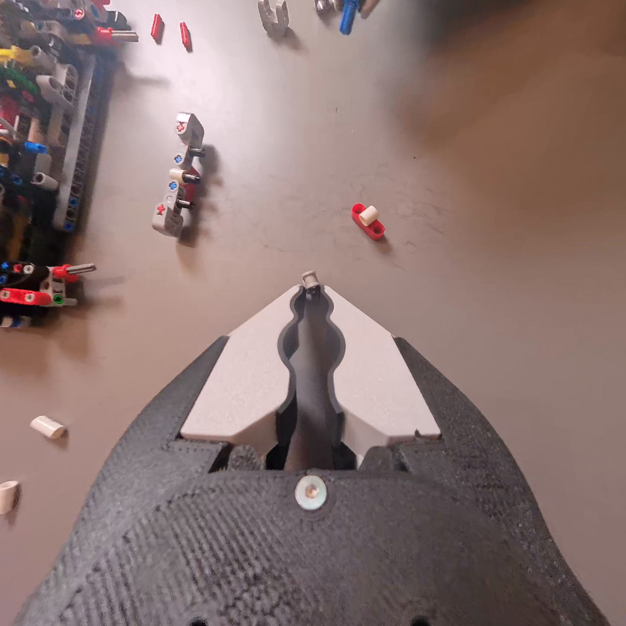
### Is it the case that pixel column 572, row 567 is closer to the camera than pixel column 445, row 18?
Yes

### So how far away from us is pixel column 397, row 44 in this picture? Report lengths in inches.
About 6.4 inches

### Find out if pixel column 24, row 171 is farther than 15 inches from the camera
No

### Could you tell me how far apart pixel column 397, row 44 and pixel column 24, row 171 really are? Report lengths in inches.
About 9.4 inches

### Where along the depth axis is pixel column 597, row 113, counting from the camera? Report lengths in inches.
About 5.8 inches

### How distant is pixel column 597, row 113 from pixel column 383, row 196? Report lengths in inches.
About 4.9 inches

### How far is it from pixel column 445, row 18 over to pixel column 572, row 567? Report lengths in inches.
About 12.3 inches

